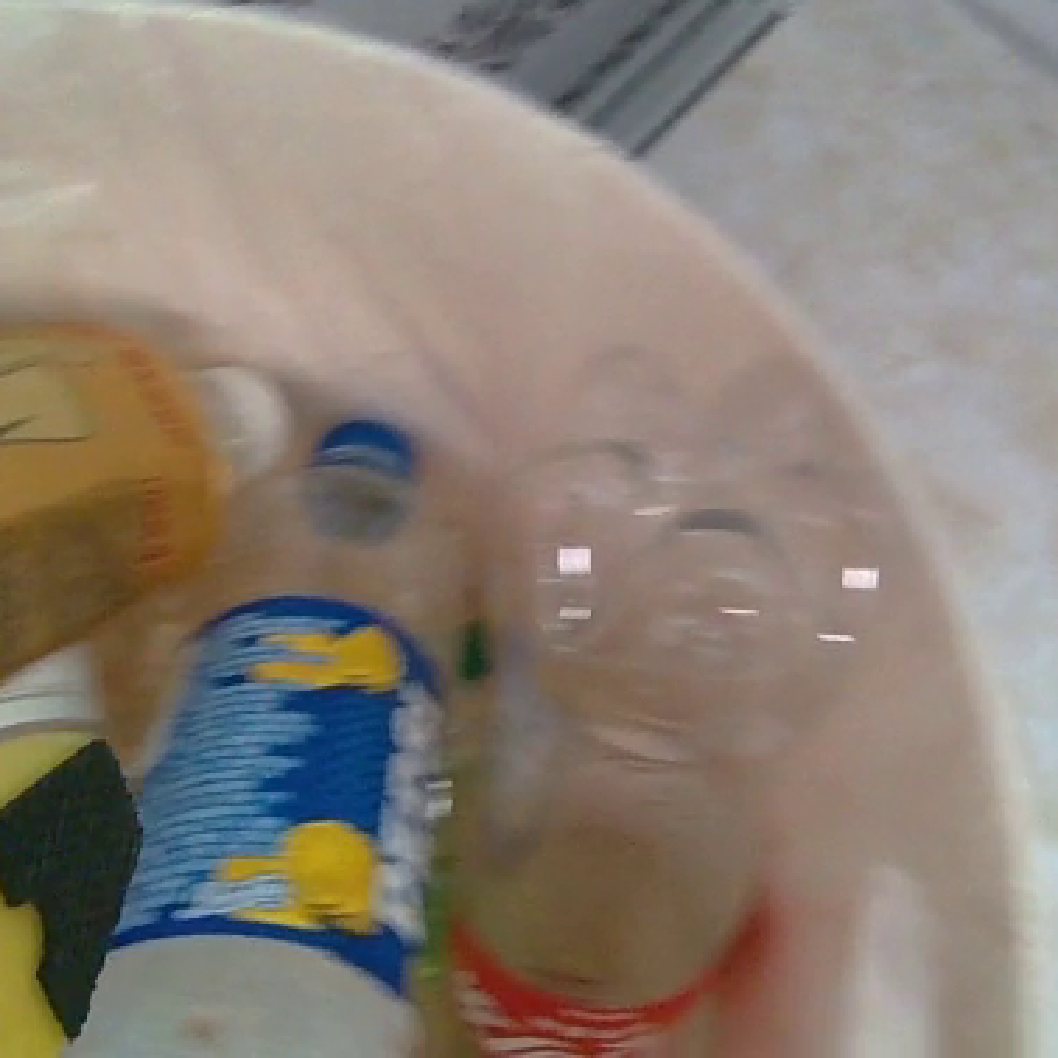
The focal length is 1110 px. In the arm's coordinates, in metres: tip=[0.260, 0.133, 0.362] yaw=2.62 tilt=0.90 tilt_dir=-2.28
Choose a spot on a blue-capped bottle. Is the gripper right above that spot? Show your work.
Blue-capped bottle: pixel (272, 919)
Spot straight below the gripper: (501, 849)
Gap right in the image ≈ -0.039 m
Gap up in the image ≈ -0.013 m
Image right, in the arm's axes = (cos(yaw), sin(yaw)) = (cos(2.62), sin(2.62)) = (-0.867, 0.498)
Image up, in the arm's axes = (-sin(yaw), cos(yaw)) = (-0.498, -0.867)
Move = gap right × image right + gap up × image up = -0.039 × (-0.867, 0.498) + (-0.013) × (-0.498, -0.867) = (0.040, -0.008) m
Goal = tip + move = (0.260, 0.133) + (0.040, -0.008) = (0.300, 0.125) m
Distance to move = √(0.040² + (-0.008)²) = 0.041 m
Lined up (within 0.02 m)? 0.041 ≥ 0.02, so no
